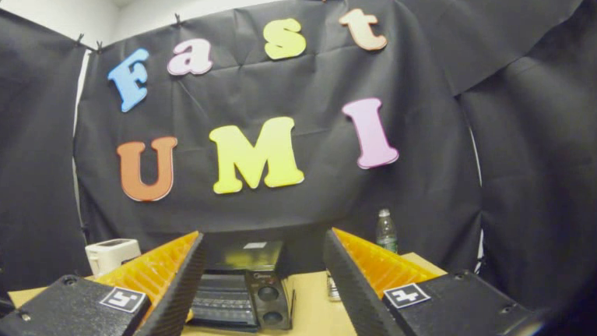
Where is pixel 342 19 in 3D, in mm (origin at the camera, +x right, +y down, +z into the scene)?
(269, -870, 1090)

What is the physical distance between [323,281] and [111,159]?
1.11 m

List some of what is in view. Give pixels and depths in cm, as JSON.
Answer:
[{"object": "oven", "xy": [259, 291], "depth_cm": 39.7}]

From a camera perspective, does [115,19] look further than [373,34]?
Yes

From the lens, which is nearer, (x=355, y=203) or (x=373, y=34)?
(x=355, y=203)

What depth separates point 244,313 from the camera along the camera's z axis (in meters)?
0.48

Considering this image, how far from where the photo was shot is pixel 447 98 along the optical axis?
930 mm

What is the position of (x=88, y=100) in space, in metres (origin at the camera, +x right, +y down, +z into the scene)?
(-1.156, -0.384, 0.972)

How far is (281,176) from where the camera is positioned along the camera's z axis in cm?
96.4

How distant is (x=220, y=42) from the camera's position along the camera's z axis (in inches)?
42.83

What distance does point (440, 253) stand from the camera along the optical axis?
0.84m

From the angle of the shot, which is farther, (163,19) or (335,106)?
(163,19)

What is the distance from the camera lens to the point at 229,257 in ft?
1.59

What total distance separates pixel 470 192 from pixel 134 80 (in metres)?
1.71

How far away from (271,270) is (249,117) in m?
0.78

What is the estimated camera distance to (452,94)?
0.92 meters

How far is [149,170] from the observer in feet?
3.18

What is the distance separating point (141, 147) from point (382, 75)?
3.822 feet
